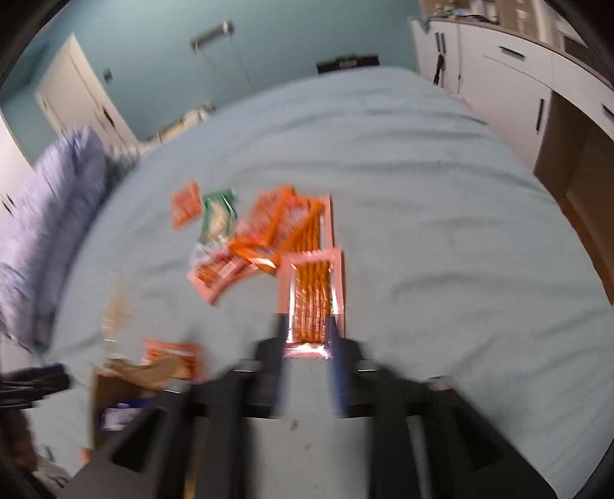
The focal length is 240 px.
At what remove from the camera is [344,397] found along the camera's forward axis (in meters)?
0.068

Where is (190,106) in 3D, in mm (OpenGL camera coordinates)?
(-912, 1194, -1406)

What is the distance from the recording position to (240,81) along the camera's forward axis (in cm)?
130.5

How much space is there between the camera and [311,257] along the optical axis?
0.705 ft

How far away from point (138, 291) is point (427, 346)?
14.05 inches

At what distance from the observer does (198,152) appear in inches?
19.16

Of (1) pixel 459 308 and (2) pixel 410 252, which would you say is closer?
(1) pixel 459 308

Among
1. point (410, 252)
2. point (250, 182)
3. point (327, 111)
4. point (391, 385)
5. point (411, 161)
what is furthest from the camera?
point (327, 111)

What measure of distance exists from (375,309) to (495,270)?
4.54 inches

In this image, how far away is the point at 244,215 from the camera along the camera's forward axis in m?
0.289

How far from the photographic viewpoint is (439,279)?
0.173 m

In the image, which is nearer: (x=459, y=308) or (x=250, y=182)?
(x=459, y=308)

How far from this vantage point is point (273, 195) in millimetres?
277

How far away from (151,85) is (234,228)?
1.946 meters

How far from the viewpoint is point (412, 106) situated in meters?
0.342

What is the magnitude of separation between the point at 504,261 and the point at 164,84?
2.118m

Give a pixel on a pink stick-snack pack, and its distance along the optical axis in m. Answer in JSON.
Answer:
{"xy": [313, 296], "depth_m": 0.190}

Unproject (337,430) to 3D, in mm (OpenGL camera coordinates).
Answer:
(22, -121, -135)
